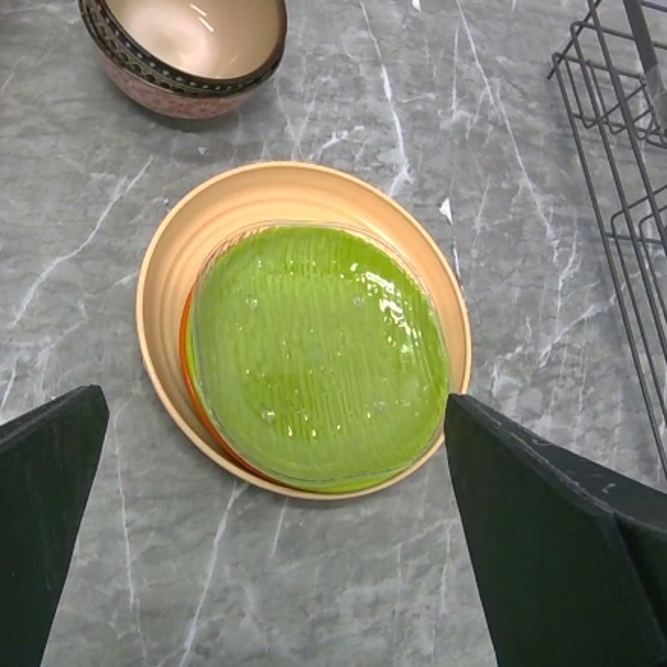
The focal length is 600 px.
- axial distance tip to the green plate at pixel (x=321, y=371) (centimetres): 10.8
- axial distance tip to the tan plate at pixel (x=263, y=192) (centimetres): 21.5
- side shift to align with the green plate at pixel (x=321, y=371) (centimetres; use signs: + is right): +1.7
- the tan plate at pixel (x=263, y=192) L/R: left
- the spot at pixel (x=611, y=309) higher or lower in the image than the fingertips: higher
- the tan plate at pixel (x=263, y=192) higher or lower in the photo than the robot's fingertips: higher
